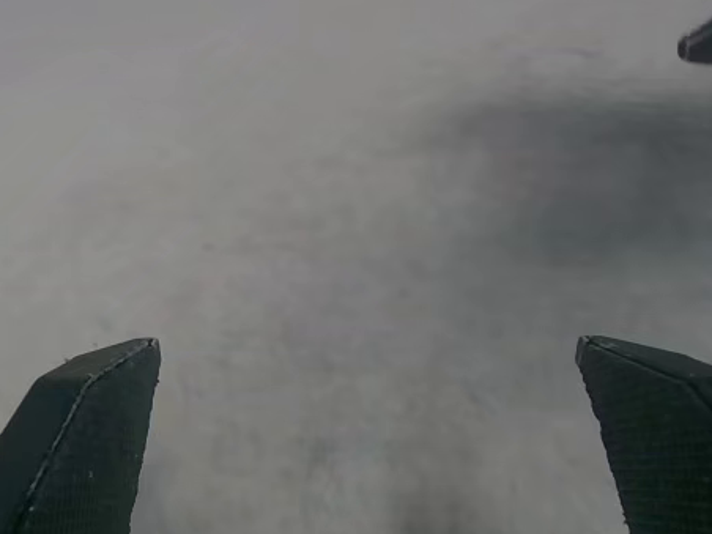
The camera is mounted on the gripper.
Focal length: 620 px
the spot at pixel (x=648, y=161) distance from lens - 24 cm
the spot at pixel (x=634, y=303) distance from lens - 19 cm
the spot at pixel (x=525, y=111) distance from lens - 27 cm
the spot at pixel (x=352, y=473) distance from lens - 14 cm
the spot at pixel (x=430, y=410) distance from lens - 16 cm
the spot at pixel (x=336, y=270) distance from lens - 20 cm
